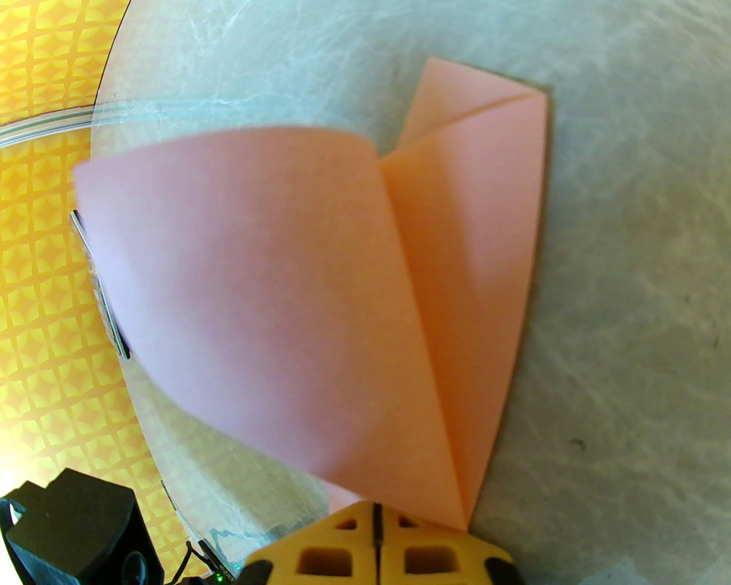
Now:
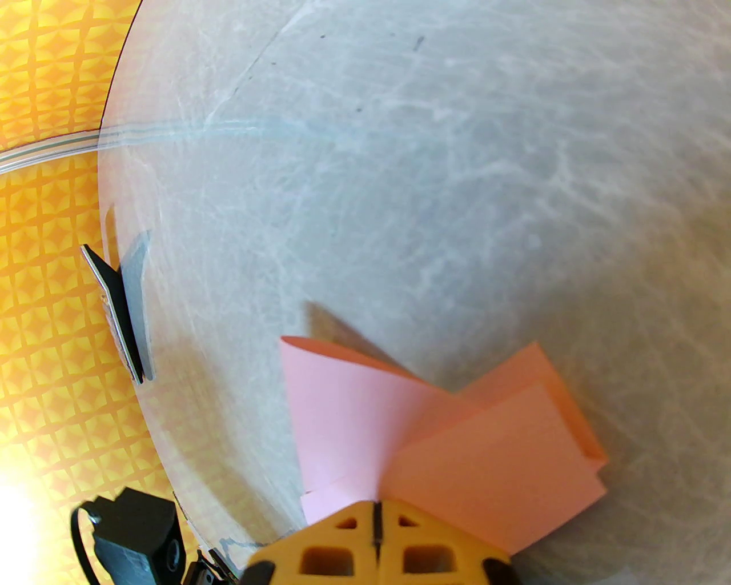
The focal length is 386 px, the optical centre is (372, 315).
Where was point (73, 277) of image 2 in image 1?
[61, 255]
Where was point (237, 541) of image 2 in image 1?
[230, 531]
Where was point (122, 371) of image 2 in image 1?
[110, 353]
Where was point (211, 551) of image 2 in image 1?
[201, 542]
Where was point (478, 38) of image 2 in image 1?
out of view
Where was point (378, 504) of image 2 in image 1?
on the gripper
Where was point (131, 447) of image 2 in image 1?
[118, 433]
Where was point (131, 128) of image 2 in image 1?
[130, 83]
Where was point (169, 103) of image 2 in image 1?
[178, 37]
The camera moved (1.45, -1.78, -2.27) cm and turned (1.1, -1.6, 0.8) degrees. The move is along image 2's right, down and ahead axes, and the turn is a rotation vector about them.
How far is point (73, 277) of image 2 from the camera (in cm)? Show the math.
In image 1: (61, 255)
Lens distortion: too large to triangulate
Depth by eye ~ 52.7 cm
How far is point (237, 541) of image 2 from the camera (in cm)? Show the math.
In image 1: (230, 531)
Lens distortion: too large to triangulate
Depth by eye ~ 27.0 cm
